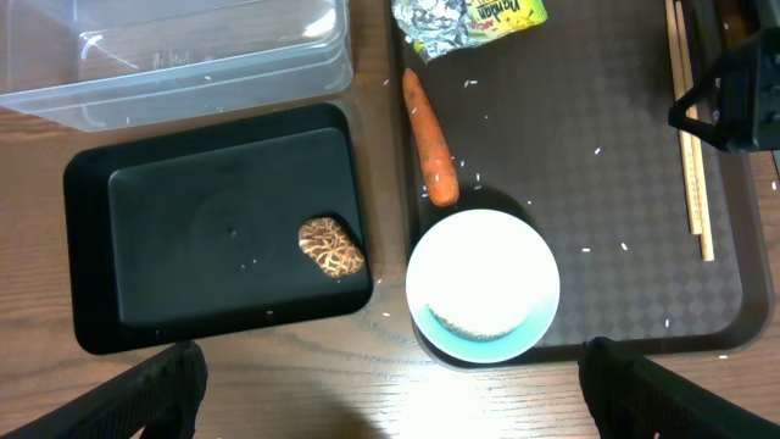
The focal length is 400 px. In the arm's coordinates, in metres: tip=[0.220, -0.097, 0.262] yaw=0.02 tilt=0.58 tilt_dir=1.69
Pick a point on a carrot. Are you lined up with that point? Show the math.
Carrot: pixel (440, 176)
Spot straight below the gripper: (408, 296)
Offset right in the image ≈ 0.027 m
Offset up in the image ≈ 0.101 m
Image right, in the arm's axes = (cos(yaw), sin(yaw)) = (cos(0.02), sin(0.02)) = (1.000, 0.020)
Image up, in the arm's axes = (-sin(yaw), cos(yaw)) = (-0.020, 1.000)
Move = offset right × image right + offset up × image up = 0.027 × (1.000, 0.020) + 0.101 × (-0.020, 1.000) = (0.025, 0.102) m
New position = tip + move = (0.220, -0.097) + (0.025, 0.102) = (0.245, 0.005) m
Distance to move = √(0.025² + 0.102²) = 0.105 m
Lined up (within 0.02 m)? 0.105 ≥ 0.02, so no
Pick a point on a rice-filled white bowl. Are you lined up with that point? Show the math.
Rice-filled white bowl: pixel (483, 281)
Spot straight below the gripper: (408, 296)
Offset right in the image ≈ 0.065 m
Offset up in the image ≈ 0.012 m
Image right, in the arm's axes = (cos(yaw), sin(yaw)) = (cos(0.02), sin(0.02)) = (1.000, 0.020)
Image up, in the arm's axes = (-sin(yaw), cos(yaw)) = (-0.020, 1.000)
Move = offset right × image right + offset up × image up = 0.065 × (1.000, 0.020) + 0.012 × (-0.020, 1.000) = (0.065, 0.013) m
New position = tip + move = (0.220, -0.097) + (0.065, 0.013) = (0.285, -0.084) m
Distance to move = √(0.065² + 0.013²) = 0.066 m
Lined up (within 0.02 m)? 0.066 ≥ 0.02, so no
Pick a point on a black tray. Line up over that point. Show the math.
Black tray: pixel (190, 203)
Spot straight below the gripper: (408, 296)
Offset right in the image ≈ -0.215 m
Offset up in the image ≈ 0.083 m
Image right, in the arm's axes = (cos(yaw), sin(yaw)) = (cos(0.02), sin(0.02)) = (1.000, 0.020)
Image up, in the arm's axes = (-sin(yaw), cos(yaw)) = (-0.020, 1.000)
Move = offset right × image right + offset up × image up = -0.215 × (1.000, 0.020) + 0.083 × (-0.020, 1.000) = (-0.217, 0.079) m
New position = tip + move = (0.220, -0.097) + (-0.217, 0.079) = (0.003, -0.018) m
Distance to move = √((-0.217)² + 0.079²) = 0.231 m
Already lined up (within 0.02 m)? 0.231 ≥ 0.02, so no
